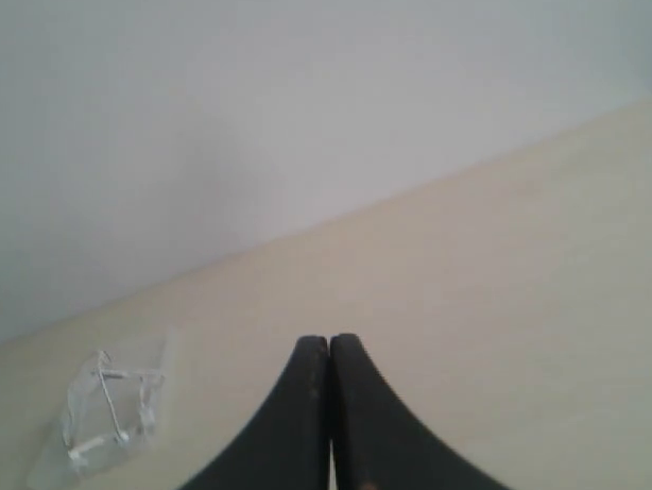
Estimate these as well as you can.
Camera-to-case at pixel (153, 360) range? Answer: 58.2 cm.
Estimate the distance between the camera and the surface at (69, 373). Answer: 63.2 cm.
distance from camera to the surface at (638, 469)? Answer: 28.1 cm.
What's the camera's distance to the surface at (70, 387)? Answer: 60.0 cm.
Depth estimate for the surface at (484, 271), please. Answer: 48.5 cm.
